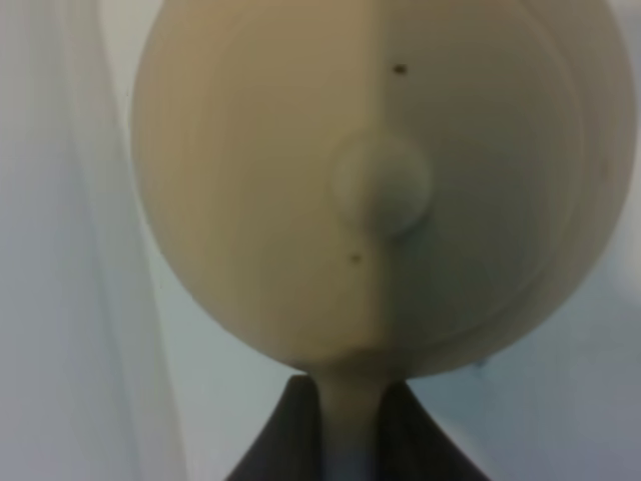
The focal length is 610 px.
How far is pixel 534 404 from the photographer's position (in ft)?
0.654

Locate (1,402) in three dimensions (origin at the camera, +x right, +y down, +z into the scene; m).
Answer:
(-0.184, 0.089, 0.346)

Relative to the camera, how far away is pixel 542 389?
0.646ft

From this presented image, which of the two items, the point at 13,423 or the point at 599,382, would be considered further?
the point at 13,423

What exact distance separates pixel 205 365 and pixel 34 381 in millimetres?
109

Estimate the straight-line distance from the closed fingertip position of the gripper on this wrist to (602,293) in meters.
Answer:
0.099

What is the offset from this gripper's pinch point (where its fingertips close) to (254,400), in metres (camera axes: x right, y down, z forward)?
(-0.038, 0.046, 0.175)

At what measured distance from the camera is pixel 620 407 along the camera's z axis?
18.1 cm

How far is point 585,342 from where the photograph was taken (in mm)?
187

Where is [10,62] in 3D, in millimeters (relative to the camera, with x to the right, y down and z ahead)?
(-177, -102, 344)

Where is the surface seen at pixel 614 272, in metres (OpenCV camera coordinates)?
(0.084, 0.008, 0.179)

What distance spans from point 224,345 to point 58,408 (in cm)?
12.4

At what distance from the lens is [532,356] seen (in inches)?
7.83

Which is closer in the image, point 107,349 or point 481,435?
point 481,435

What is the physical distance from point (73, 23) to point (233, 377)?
219 mm

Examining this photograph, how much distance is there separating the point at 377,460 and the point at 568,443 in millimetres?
113

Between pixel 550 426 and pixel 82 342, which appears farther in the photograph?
pixel 82 342

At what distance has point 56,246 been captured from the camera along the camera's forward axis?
1.161 ft

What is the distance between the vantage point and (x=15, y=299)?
1.129 ft

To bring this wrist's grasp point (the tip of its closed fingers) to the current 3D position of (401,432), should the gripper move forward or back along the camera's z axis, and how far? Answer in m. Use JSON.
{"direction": "back", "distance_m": 0.028}

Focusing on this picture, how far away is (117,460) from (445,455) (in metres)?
0.339

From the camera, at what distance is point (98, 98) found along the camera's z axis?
34.6 cm

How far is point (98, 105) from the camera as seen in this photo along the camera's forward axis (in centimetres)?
34.7

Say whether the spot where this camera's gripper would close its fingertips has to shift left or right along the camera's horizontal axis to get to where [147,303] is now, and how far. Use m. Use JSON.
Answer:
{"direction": "left", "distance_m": 0.107}

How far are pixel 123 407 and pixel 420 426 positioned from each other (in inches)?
12.54
